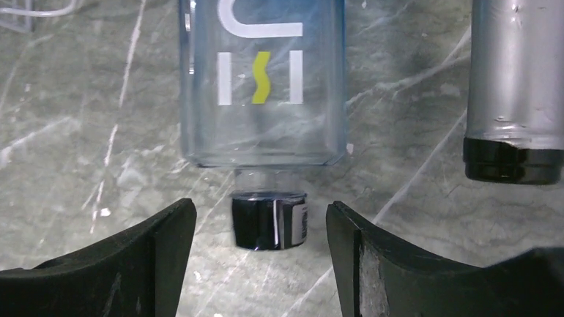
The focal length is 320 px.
Starting at the blue-labelled bottle at (263, 113) in the picture, which horizontal direction leads toward the labelled bottle at (524, 24), right or left?

right

If a visual-servo error is the blue-labelled bottle at (263, 113)'s pixel position minus the labelled bottle at (524, 24)'s, does the x part of that error point left or right?

left

